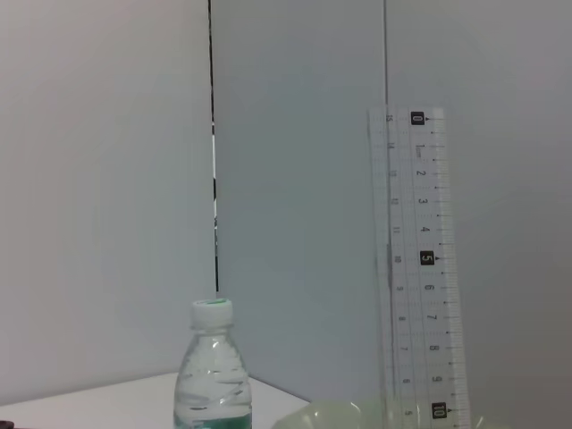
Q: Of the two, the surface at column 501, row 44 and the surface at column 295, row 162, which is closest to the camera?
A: the surface at column 501, row 44
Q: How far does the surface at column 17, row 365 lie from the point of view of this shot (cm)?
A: 73.7 cm
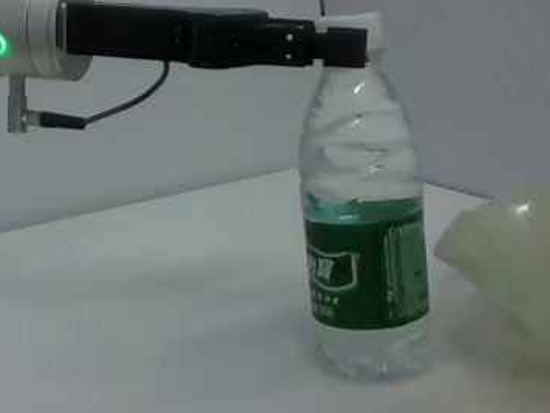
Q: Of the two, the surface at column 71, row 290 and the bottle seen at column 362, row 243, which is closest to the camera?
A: the bottle seen at column 362, row 243
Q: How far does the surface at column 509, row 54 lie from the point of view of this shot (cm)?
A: 70.1 cm
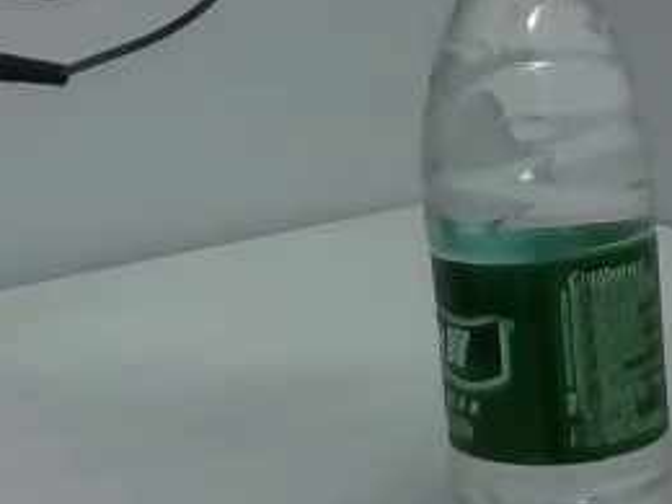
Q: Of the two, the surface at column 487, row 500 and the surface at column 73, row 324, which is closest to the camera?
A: the surface at column 487, row 500
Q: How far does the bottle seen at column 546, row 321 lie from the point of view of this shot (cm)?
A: 40.1 cm
